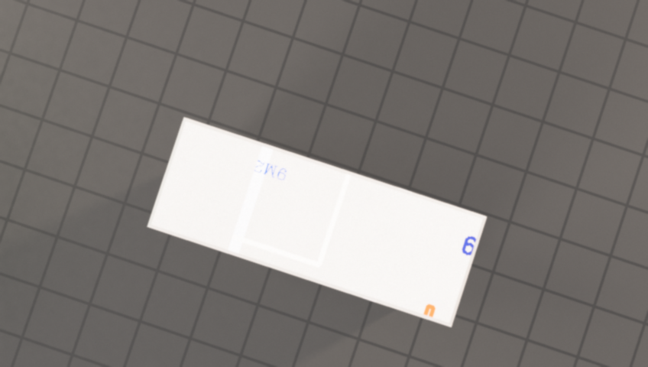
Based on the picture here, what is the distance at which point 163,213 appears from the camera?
9.12 inches

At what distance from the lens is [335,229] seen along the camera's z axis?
0.759 ft

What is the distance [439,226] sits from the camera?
0.231m

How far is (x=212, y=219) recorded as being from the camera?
0.232 meters

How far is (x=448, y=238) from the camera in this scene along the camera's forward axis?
23.1 centimetres

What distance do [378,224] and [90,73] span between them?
0.133 meters

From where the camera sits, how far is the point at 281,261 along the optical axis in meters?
0.231

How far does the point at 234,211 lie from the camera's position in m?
0.232

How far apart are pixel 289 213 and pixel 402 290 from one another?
30mm

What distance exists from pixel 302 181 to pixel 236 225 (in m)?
0.018

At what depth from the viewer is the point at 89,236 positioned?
32.2cm

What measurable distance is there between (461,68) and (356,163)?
4.4 centimetres

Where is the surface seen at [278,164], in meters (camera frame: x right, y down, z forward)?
(-0.010, -0.004, 0.232)

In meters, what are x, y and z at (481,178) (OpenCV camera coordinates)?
(0.048, -0.002, 0.323)

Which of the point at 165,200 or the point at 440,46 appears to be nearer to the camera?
the point at 165,200

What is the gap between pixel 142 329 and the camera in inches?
12.64

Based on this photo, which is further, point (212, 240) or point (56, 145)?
point (56, 145)

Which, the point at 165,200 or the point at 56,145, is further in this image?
the point at 56,145

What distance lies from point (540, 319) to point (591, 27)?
0.092 metres

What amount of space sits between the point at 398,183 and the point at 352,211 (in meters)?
0.093

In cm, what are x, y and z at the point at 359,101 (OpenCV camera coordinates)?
(1.1, -2.5, 32.4)
